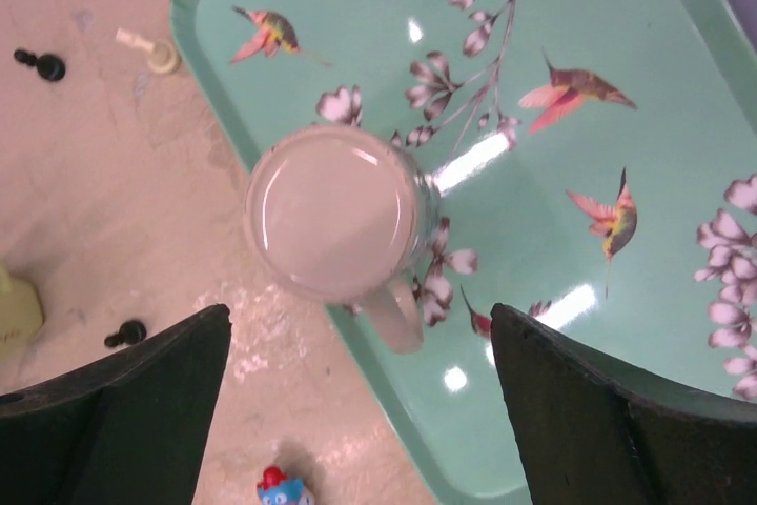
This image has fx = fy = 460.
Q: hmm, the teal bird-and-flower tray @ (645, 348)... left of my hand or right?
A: right
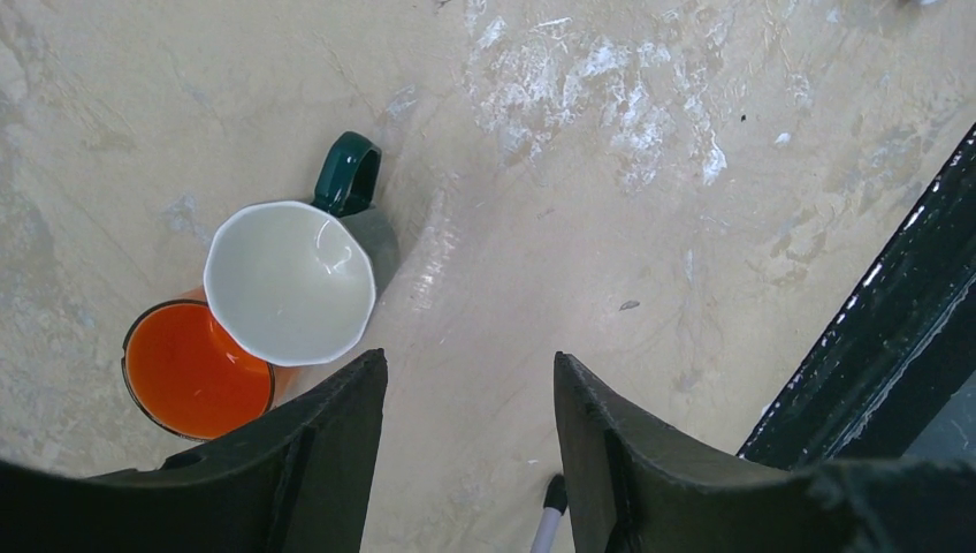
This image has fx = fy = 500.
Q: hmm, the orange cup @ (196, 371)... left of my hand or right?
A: left
